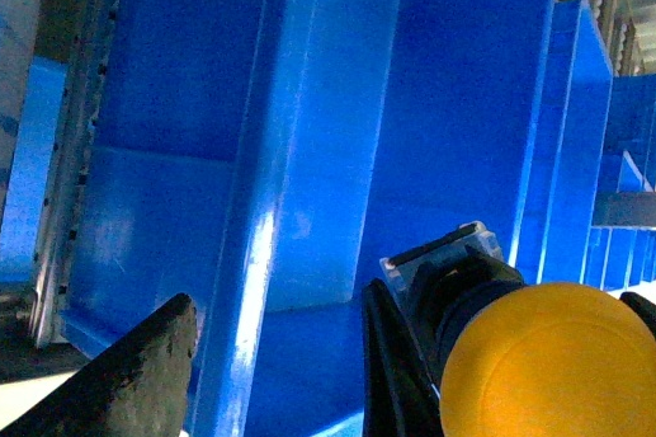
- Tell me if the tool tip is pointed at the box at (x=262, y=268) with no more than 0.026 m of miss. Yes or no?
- no
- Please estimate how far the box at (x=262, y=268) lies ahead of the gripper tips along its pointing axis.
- Close to 0.076 m.
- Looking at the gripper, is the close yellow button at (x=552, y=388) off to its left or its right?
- Hmm, right.
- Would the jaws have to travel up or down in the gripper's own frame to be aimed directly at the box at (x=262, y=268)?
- It's down.
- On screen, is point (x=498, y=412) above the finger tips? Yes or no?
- No.
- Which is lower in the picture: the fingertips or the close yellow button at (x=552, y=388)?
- In the picture, the close yellow button at (x=552, y=388) appears lower than the fingertips.
